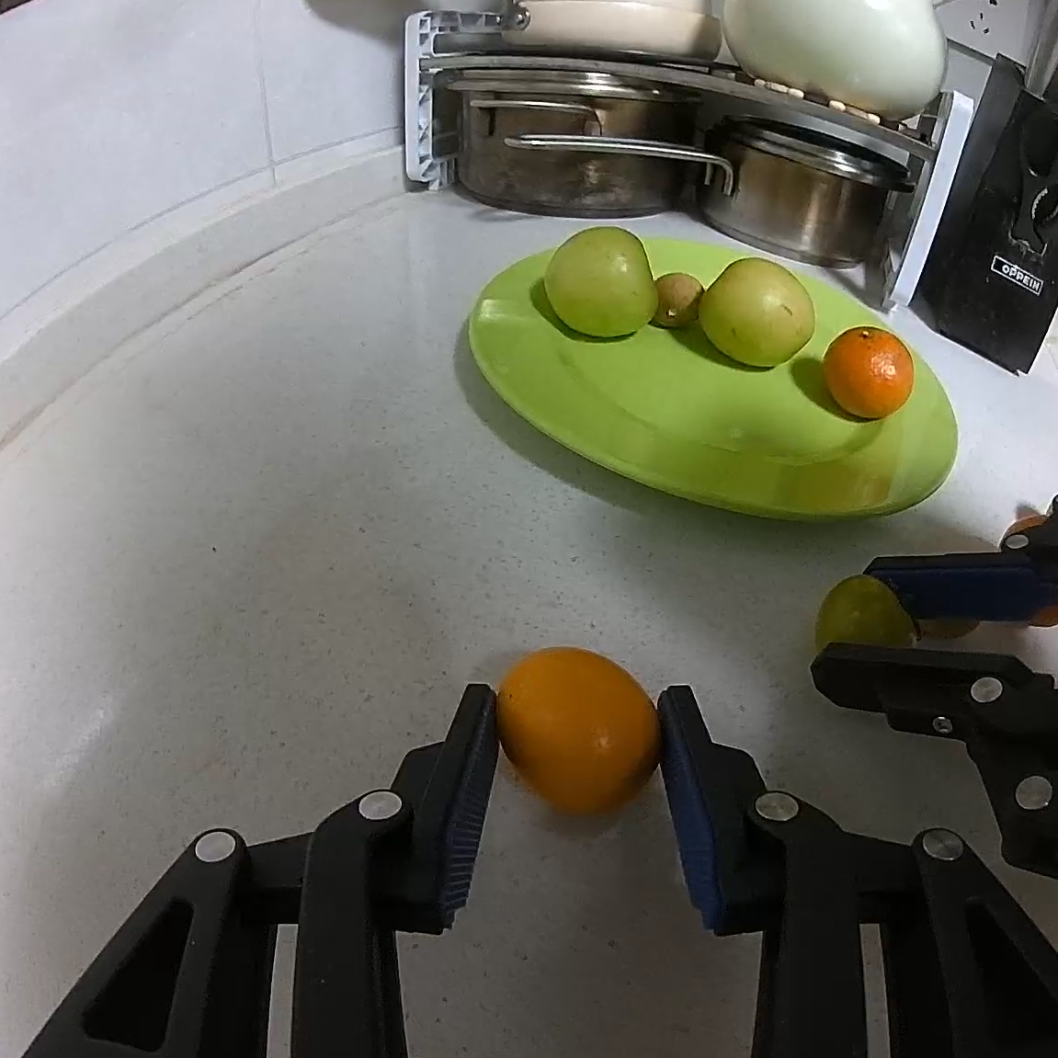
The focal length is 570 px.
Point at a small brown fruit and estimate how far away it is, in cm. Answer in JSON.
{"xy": [678, 299], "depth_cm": 23.4}
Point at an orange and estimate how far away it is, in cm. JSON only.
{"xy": [580, 729], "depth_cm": 10.4}
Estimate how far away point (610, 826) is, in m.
0.120
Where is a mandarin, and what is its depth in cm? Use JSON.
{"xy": [867, 372], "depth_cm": 19.9}
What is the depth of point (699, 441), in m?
0.197
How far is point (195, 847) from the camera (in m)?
0.062
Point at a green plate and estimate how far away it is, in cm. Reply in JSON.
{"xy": [676, 449], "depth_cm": 18.0}
